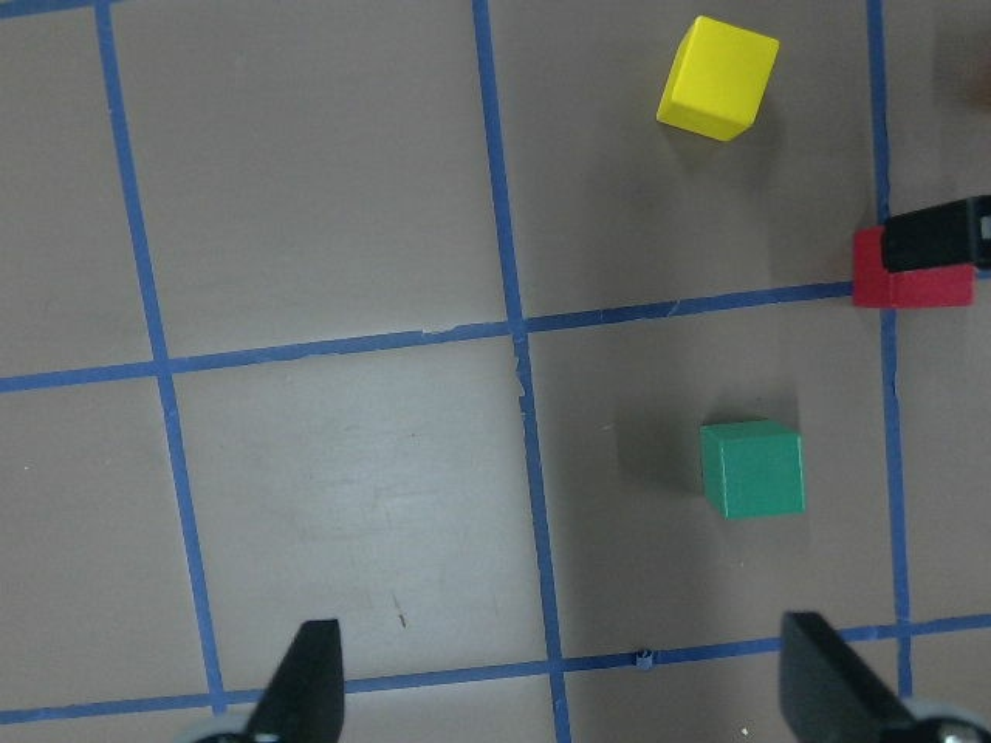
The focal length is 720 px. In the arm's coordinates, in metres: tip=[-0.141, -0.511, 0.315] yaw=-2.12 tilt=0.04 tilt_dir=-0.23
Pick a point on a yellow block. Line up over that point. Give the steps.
Yellow block: at (720, 70)
Where the gripper would land: (528, 425)
Offset right in the picture ~ 0.109 m
Offset up in the picture ~ 0.207 m
Picture right, in the arm's axes = (cos(yaw), sin(yaw)) = (cos(-2.12), sin(-2.12)) = (-0.522, -0.853)
Picture up, in the arm's axes = (-sin(yaw), cos(yaw)) = (0.853, -0.522)
Move = offset right * picture right + offset up * picture up = 0.109 * (-0.522, -0.853) + 0.207 * (0.853, -0.522) = (0.120, -0.201) m
Goal = tip + move = (-0.141, -0.511) + (0.120, -0.201) = (-0.021, -0.712) m
Distance to move = sqrt(0.120**2 + (-0.201)**2) = 0.234 m
Lined up before moving (within 0.02 m)? 0.234 >= 0.02, so no
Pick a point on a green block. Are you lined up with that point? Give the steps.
Green block: at (751, 460)
Where the gripper would land: (528, 425)
Offset right in the picture ~ 0.131 m
Offset up in the picture ~ -0.016 m
Picture right, in the arm's axes = (cos(yaw), sin(yaw)) = (cos(-2.12), sin(-2.12)) = (-0.522, -0.853)
Picture up, in the arm's axes = (-sin(yaw), cos(yaw)) = (0.853, -0.522)
Move = offset right * picture right + offset up * picture up = 0.131 * (-0.522, -0.853) + (-0.016) * (0.853, -0.522) = (-0.082, -0.103) m
Goal = tip + move = (-0.141, -0.511) + (-0.082, -0.103) = (-0.223, -0.614) m
Distance to move = sqrt((-0.082)**2 + (-0.103)**2) = 0.132 m
Lined up (within 0.02 m)? 0.132 >= 0.02, so no
